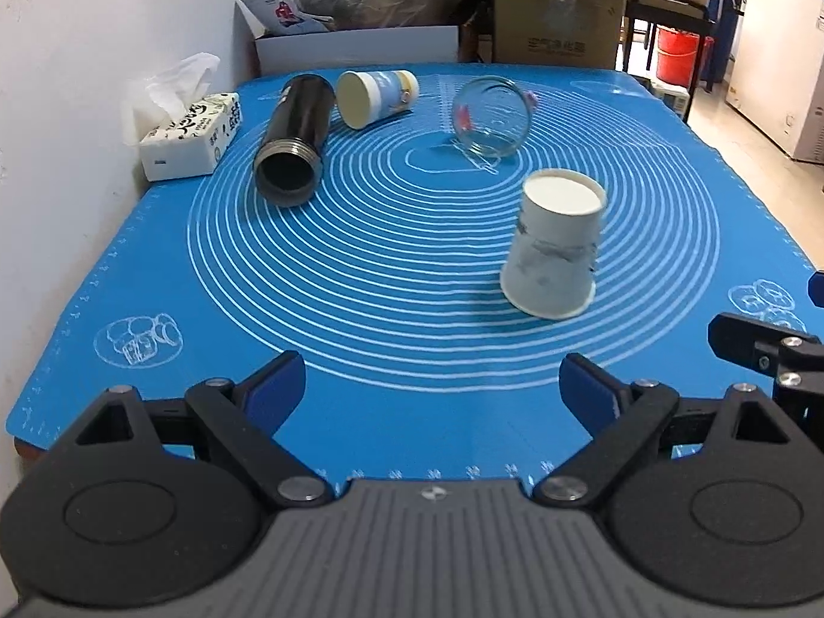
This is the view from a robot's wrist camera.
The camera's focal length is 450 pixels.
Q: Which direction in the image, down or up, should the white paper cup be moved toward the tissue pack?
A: Up.
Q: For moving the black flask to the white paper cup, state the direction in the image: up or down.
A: Down.
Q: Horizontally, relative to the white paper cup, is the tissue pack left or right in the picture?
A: Left.
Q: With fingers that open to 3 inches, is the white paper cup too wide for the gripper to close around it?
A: No.
